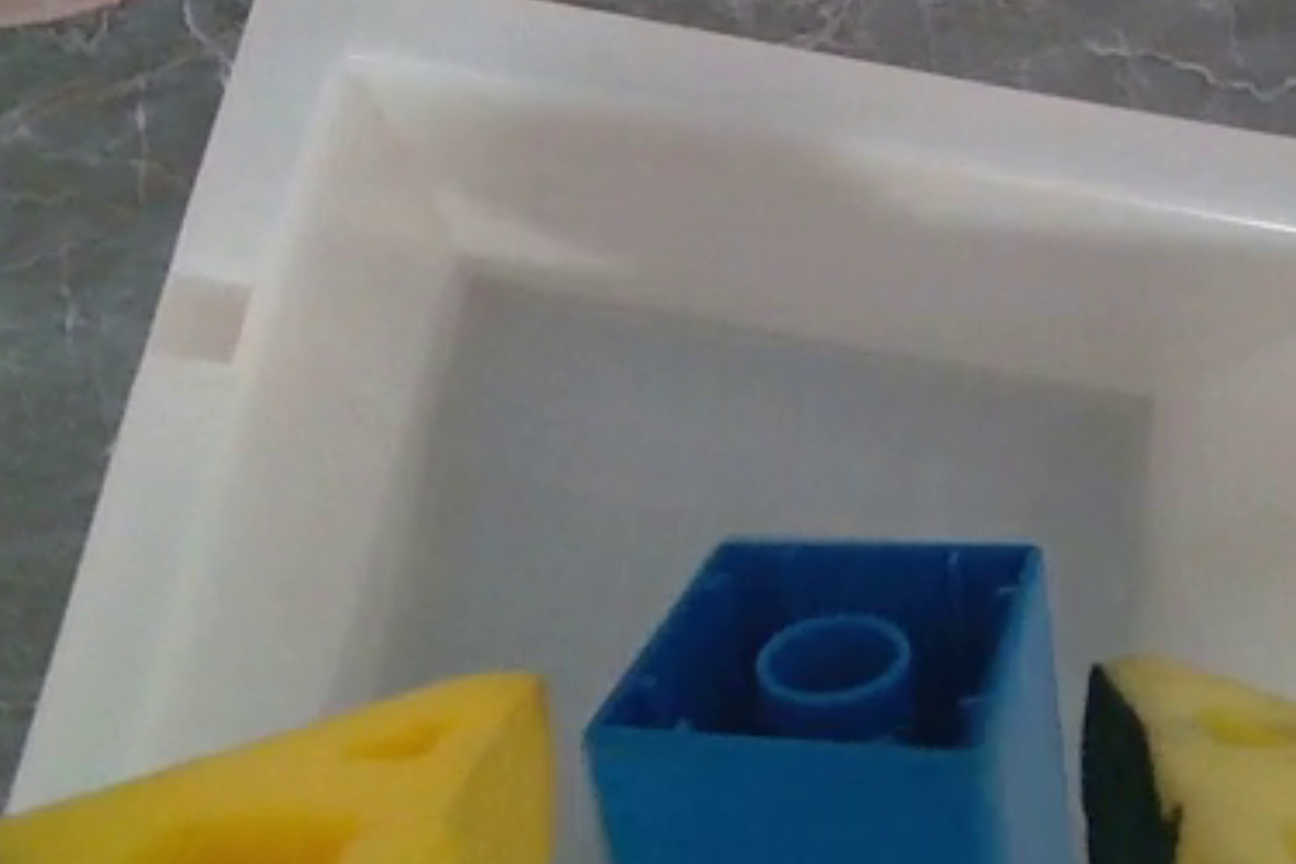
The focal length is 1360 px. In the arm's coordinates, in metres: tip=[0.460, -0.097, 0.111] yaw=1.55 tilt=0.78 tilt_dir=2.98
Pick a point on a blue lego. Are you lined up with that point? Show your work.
Blue lego: pixel (862, 782)
Where the gripper would land, going straight down: (805, 738)
Gap right in the image ≈ 0.001 m
Gap up in the image ≈ -0.002 m
Image right, in the arm's axes = (cos(yaw), sin(yaw)) = (cos(1.55), sin(1.55)) = (0.021, 1.000)
Image up, in the arm's axes = (-sin(yaw), cos(yaw)) = (-1.000, 0.021)
Move = gap right × image right + gap up × image up = 0.001 × (0.021, 1.000) + (-0.002) × (-1.000, 0.021) = (0.002, 0.001) m
Target = tip + move = (0.460, -0.097) + (0.002, 0.001) = (0.462, -0.096) m
Length of the move = √(0.002² + 0.001²) = 0.002 m
Lined up (within 0.02 m)? 0.002 < 0.02, so yes
